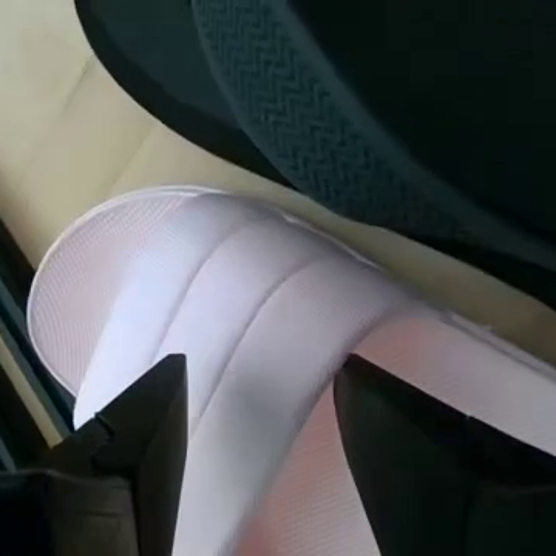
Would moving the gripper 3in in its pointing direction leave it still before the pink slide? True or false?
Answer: False.
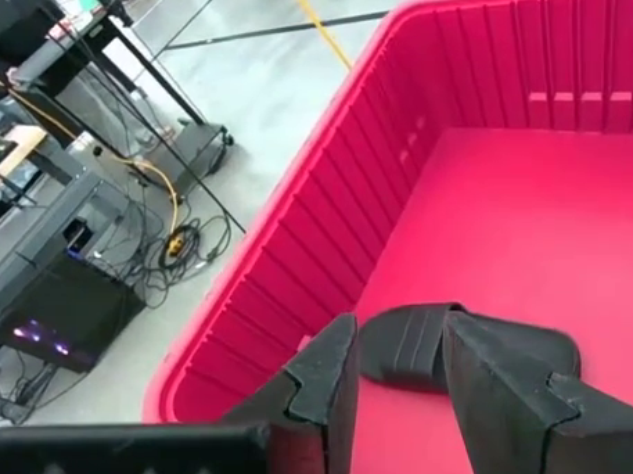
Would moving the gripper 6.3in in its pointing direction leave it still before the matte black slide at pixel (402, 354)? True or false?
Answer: True.
